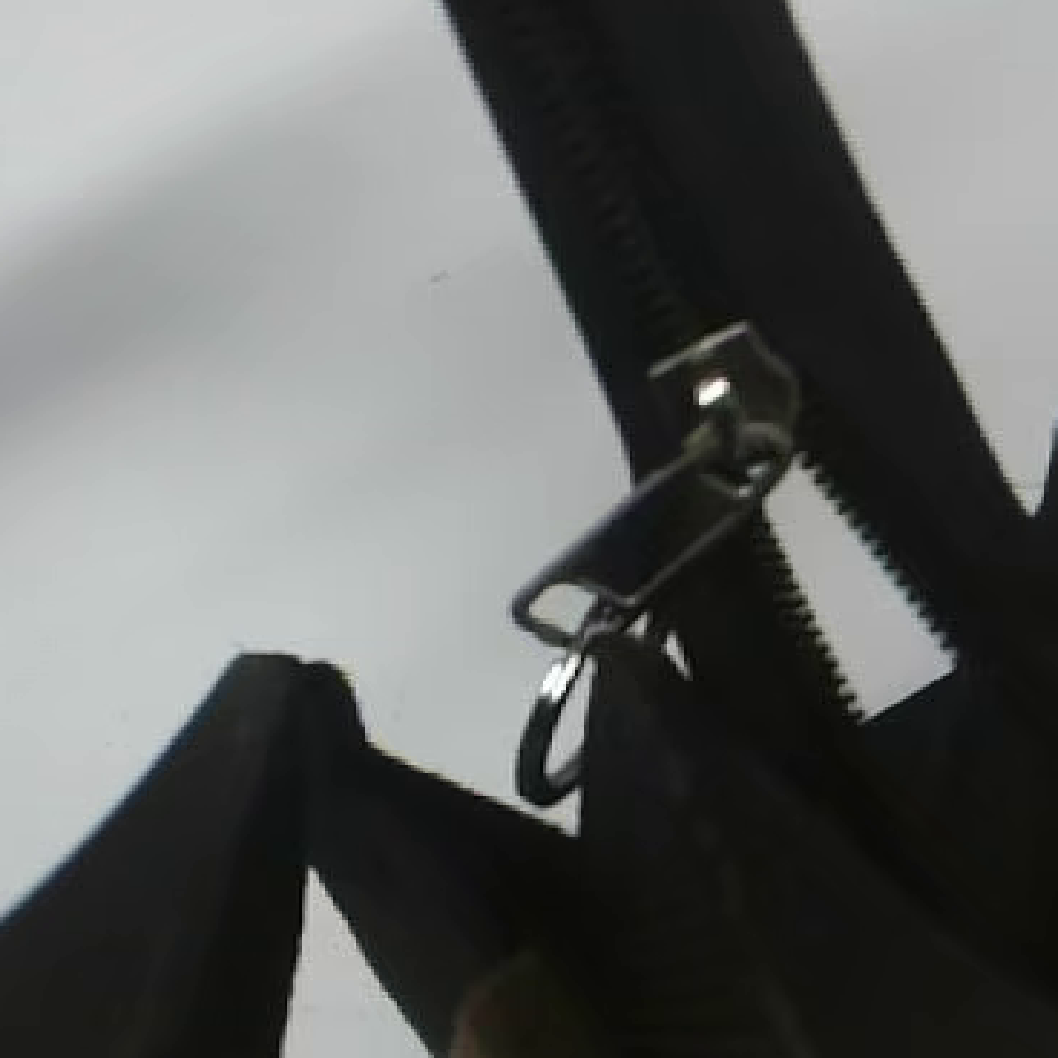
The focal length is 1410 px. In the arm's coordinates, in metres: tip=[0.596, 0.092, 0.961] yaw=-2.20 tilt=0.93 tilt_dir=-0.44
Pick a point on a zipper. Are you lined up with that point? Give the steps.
Zipper: pixel (682, 173)
Where the gripper would land, going straight down: (667, 1015)
Error right in the picture ≈ 0.027 m
Error up in the picture ≈ 0.034 m
Picture right, in the arm's axes = (cos(yaw), sin(yaw)) = (cos(-2.20), sin(-2.20)) = (-0.589, -0.808)
Picture up, in the arm's axes = (-sin(yaw), cos(yaw)) = (0.808, -0.589)
Move = error right × picture right + error up × picture up = 0.027 × (-0.589, -0.808) + 0.034 × (0.808, -0.589) = (0.012, -0.042) m
New position = tip + move = (0.596, 0.092) + (0.012, -0.042) = (0.608, 0.050) m
Distance to move = √(0.012² + (-0.042)²) = 0.044 m
Lined up (within 0.02 m)? 0.044 ≥ 0.02, so no
